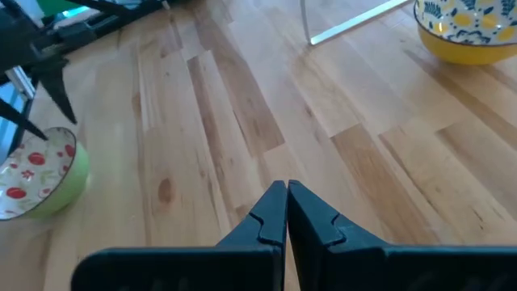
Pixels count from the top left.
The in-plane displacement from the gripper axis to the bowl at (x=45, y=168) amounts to 31.0 cm left and 9.8 cm down.
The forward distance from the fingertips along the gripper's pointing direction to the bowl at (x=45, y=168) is 22.6 cm.
